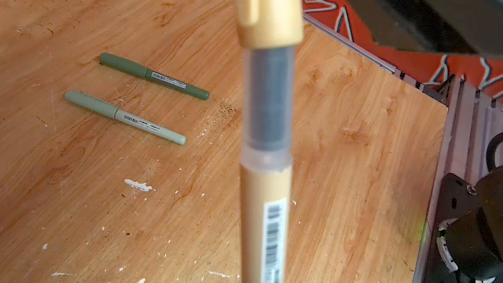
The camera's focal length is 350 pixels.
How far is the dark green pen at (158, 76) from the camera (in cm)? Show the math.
Real size ≈ 14.0 cm
Edge pixels: (99, 56), (209, 95)
Apparent size = √((209 - 99)² + (95 - 56)²) = 117 px
Depth = focal length × real size / apparent size = 350 × 14.0 / 117 = 41.9 cm
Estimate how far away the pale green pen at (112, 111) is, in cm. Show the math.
Real size ≈ 14.2 cm
Edge pixels: (65, 93), (185, 140)
Apparent size = √((185 - 65)² + (140 - 93)²) = 129 px
Depth = focal length × real size / apparent size = 350 × 14.2 / 129 = 38.5 cm
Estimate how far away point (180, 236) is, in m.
0.34
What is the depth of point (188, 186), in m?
0.37
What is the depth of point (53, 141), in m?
0.36
